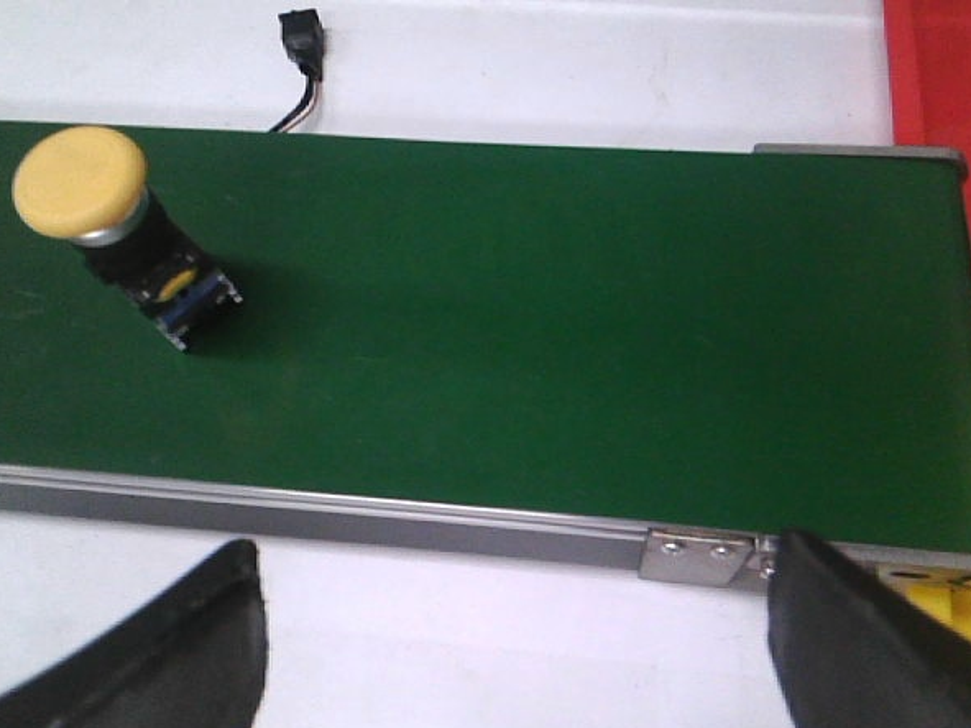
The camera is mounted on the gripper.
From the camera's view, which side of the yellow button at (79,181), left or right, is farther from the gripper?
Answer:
left
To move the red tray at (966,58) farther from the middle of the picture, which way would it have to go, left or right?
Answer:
right
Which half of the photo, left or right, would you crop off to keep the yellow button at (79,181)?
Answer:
right
